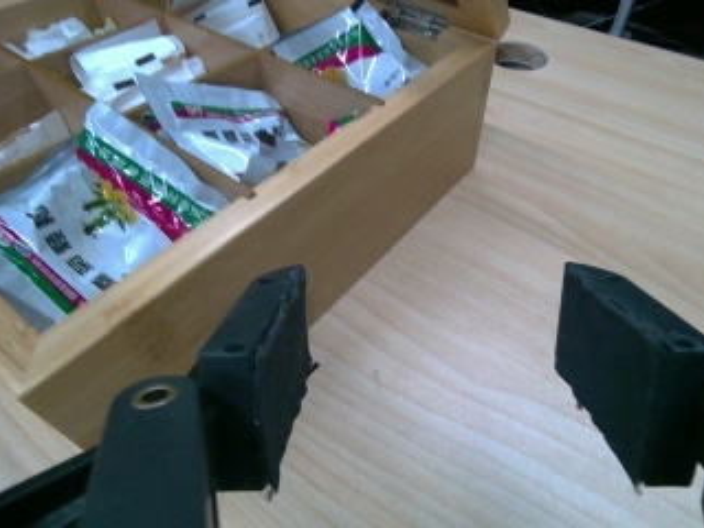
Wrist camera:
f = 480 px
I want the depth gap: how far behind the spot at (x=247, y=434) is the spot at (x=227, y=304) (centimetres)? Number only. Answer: 8.9
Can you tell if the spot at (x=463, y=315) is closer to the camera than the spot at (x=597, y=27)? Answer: Yes
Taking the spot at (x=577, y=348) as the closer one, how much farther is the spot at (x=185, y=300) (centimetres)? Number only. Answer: 5.5
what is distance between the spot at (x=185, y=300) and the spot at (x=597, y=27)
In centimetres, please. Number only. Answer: 212.0
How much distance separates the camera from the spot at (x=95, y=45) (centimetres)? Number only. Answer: 23.3
